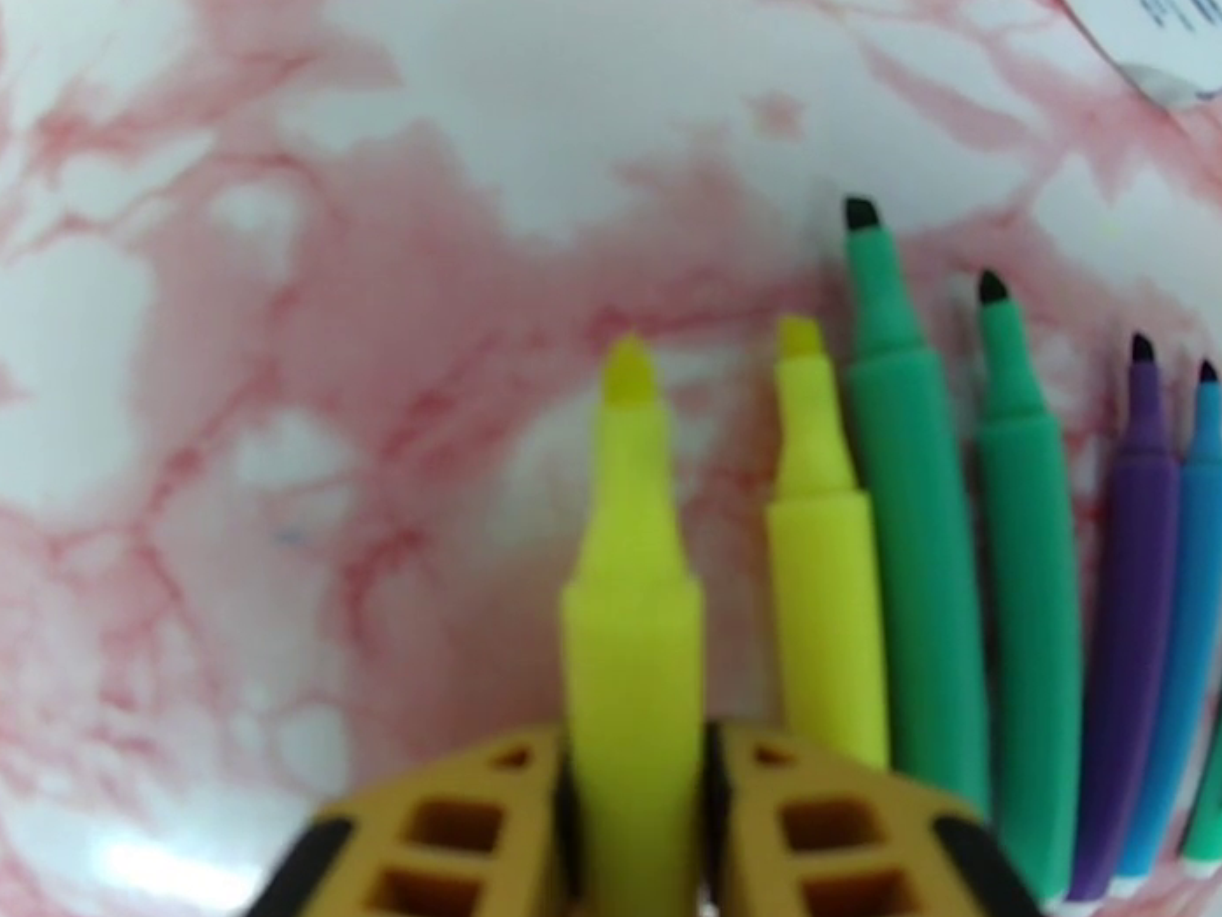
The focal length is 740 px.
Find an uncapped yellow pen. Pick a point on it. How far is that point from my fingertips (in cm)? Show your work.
Where the fingertips would meet: at (667, 761), depth ≈ 9.0 cm
Uncapped yellow pen: at (628, 560), depth ≈ 7.5 cm
Forward = object depth - fingertip depth = 7.5 - 9.0 = -1.5 cm
Right of the fingertips ≈ -0.5 cm
Down from the fingertips ≈ -3.2 cm
Distance = sqrt(forward^2 + right^2 + down^2) = sqrt((-1.5)^2 + (-0.5)^2 + (-3.2)^2) = 3.6 cm
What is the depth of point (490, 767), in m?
0.075
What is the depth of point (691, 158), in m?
0.112
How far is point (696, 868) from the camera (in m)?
0.076
